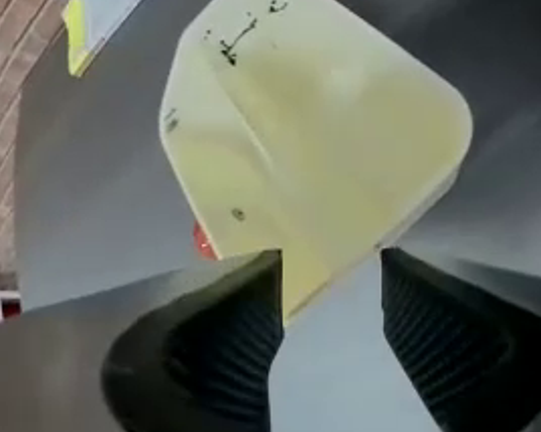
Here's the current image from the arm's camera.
closest between the spot at column 495, row 142 and the spot at column 483, row 271: The spot at column 483, row 271.
far object the spot at column 75, row 93 vs the spot at column 529, row 53: The spot at column 75, row 93.
the spot at column 176, row 219 to the spot at column 75, row 93 straight line: 313 mm.
the spot at column 101, row 124 observed depth: 360 mm.
